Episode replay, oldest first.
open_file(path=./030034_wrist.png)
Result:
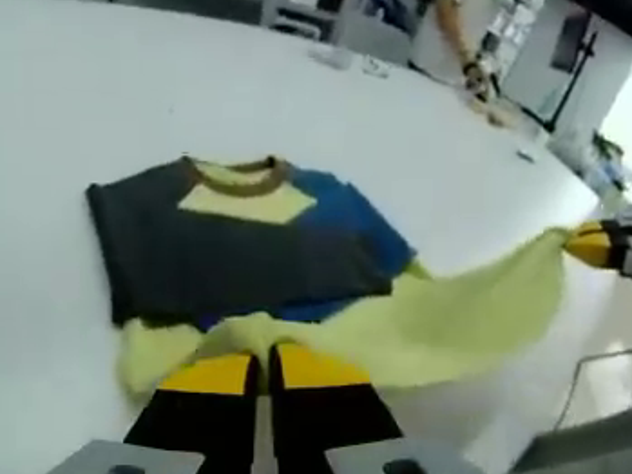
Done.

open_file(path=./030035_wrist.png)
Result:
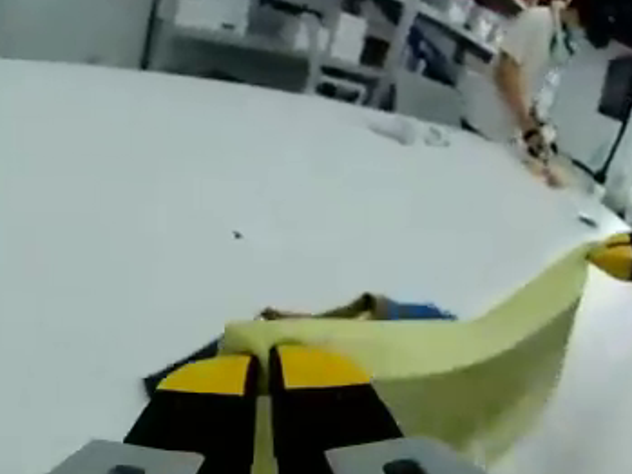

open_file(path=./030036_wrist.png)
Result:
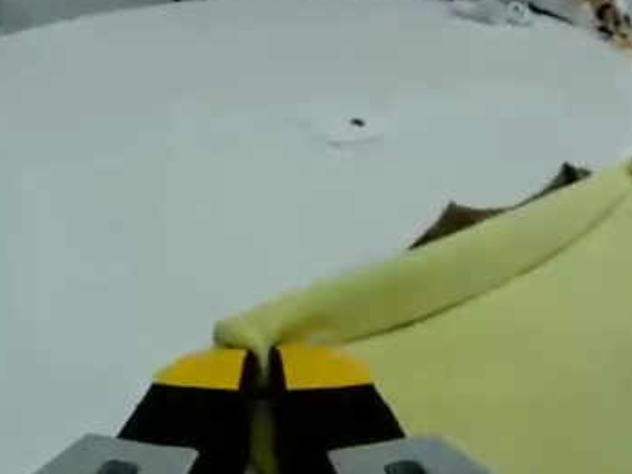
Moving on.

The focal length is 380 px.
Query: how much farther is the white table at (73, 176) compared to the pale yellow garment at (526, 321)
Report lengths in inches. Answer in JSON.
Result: {"estimate_in": 1.8}
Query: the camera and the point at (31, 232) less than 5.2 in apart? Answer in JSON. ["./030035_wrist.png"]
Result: {"estimate": false}
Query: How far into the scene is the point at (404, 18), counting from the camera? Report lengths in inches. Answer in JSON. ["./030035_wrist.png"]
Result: {"estimate_in": 86.5}
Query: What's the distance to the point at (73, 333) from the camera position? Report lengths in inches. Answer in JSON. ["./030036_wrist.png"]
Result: {"estimate_in": 4.9}
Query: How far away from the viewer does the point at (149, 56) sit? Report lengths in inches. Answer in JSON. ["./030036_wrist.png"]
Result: {"estimate_in": 14.1}
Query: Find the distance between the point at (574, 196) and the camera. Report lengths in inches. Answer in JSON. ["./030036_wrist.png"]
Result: {"estimate_in": 7.6}
